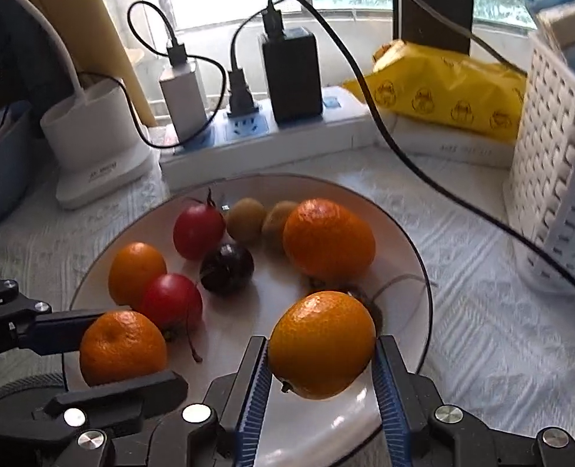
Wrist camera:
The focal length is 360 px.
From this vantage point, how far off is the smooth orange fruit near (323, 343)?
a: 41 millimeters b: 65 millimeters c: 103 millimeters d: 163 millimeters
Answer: c
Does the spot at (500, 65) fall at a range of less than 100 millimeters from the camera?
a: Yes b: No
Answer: b
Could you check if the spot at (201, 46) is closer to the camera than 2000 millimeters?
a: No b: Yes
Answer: b
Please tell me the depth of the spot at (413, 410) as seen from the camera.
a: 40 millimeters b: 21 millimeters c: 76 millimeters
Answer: c
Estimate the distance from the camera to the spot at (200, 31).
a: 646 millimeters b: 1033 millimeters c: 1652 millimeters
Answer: c
